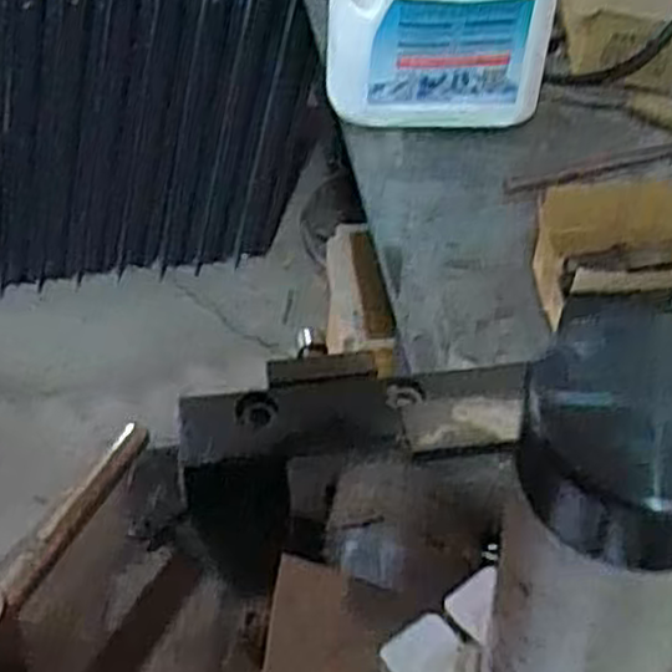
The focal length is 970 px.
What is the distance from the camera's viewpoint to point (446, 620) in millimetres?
245

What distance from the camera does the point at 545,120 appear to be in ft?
3.169

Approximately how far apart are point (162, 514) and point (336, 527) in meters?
0.121

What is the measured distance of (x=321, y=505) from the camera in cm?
46.6

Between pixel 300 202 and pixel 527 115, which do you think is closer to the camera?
pixel 527 115

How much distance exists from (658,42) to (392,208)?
1.043 feet

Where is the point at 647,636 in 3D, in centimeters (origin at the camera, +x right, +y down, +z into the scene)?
(4.8, 4.7, 15.3)

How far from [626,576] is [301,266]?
1797 millimetres

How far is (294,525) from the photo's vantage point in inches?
18.51

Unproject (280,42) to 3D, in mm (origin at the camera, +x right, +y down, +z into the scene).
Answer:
(-100, -525, 1731)

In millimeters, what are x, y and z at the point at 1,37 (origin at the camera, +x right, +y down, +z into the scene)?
(-575, -513, 1641)

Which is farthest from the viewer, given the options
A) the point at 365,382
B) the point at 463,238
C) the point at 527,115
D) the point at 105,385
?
the point at 105,385

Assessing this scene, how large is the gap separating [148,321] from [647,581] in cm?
171.1

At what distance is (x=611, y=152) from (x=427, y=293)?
26.1cm

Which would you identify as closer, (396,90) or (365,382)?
(365,382)

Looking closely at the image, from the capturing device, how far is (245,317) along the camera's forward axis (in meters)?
1.803

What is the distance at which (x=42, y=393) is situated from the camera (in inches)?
66.89

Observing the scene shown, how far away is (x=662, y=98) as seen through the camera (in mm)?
959

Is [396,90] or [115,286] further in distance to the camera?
[115,286]

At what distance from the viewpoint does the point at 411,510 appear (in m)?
0.422

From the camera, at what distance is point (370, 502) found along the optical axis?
16.83 inches

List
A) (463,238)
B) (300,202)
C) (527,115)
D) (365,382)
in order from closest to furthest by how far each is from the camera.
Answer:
(365,382) < (463,238) < (527,115) < (300,202)

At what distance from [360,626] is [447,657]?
149 mm
